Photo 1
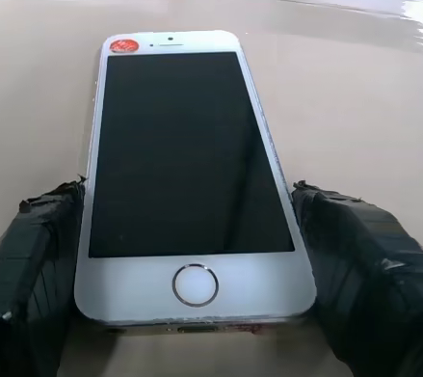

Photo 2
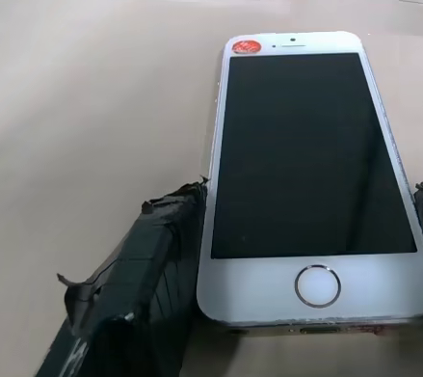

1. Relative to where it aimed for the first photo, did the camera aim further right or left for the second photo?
left
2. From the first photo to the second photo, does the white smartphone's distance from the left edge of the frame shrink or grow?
grow
